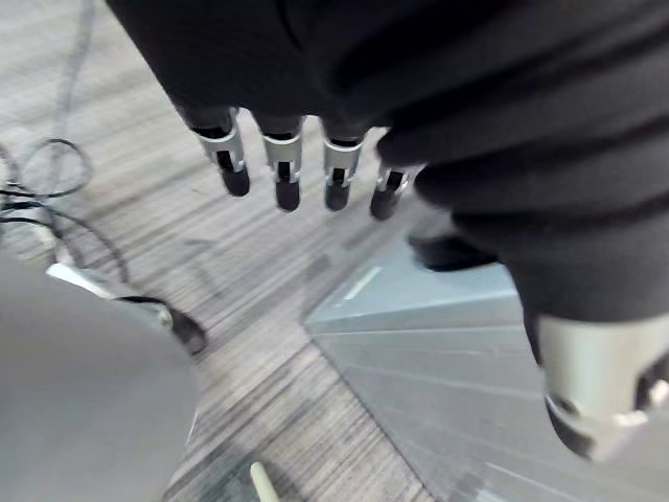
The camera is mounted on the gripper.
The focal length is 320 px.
Prompt: For this image, determine the depth of the spot at pixel (68, 332). Tell me briefly.
Response: 13.4 centimetres.

Prompt: The spot at pixel (68, 332) is how far from the spot at pixel (102, 324)? Tell me briefly.
Response: I'd say 2.0 centimetres.

Prompt: Say the depth of the spot at pixel (102, 324). Tell me briefly.
Response: Estimated at 15.4 centimetres.

Prompt: From where this photo was taken, how far away is the spot at pixel (364, 428)? Tell me briefly.
Response: I'd say 66.4 centimetres.

Prompt: How far off is the spot at pixel (45, 61) from whoever took this picture? Tell me briefly.
Response: I'd estimate 57.3 centimetres.

Prompt: What's the depth to the spot at pixel (204, 81)? Tell me briefly.
Response: I'd estimate 6.4 centimetres.

Prompt: 100 centimetres: is the spot at pixel (332, 423) farther than that from the camera? Write 1 for yes and 0 for no.
Response: 0

